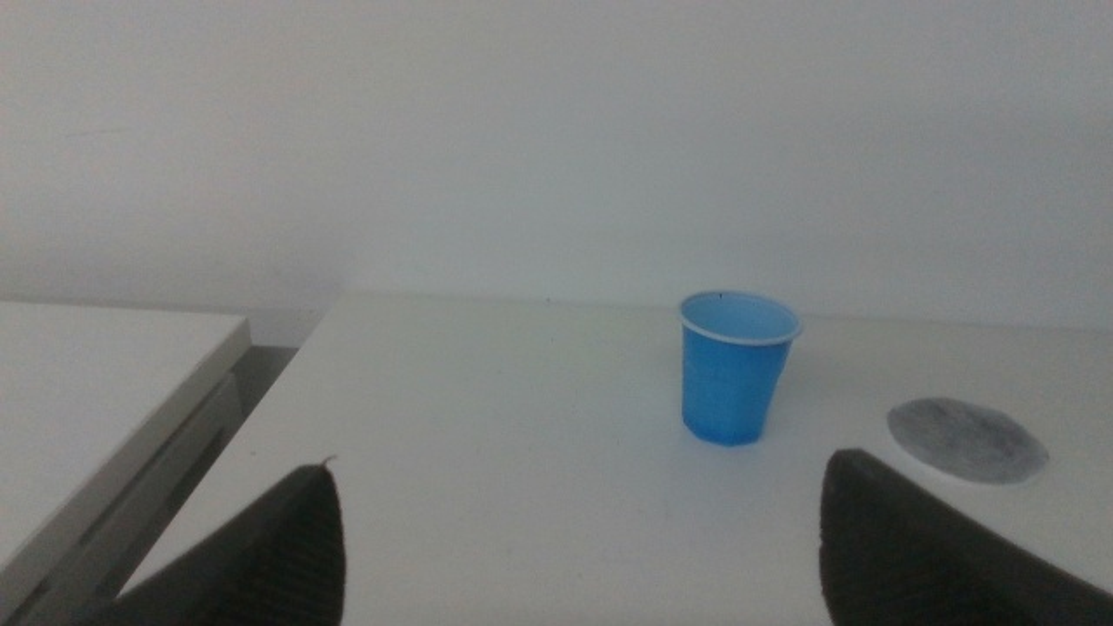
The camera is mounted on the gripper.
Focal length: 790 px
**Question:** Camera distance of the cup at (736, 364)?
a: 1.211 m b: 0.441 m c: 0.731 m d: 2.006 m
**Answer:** b: 0.441 m

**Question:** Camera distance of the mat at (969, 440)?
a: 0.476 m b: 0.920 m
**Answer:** a: 0.476 m

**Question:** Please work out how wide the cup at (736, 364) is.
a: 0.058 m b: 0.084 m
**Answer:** a: 0.058 m

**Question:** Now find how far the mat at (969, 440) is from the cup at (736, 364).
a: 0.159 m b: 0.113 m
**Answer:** a: 0.159 m

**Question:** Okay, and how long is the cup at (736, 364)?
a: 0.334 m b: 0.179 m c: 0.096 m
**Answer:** c: 0.096 m

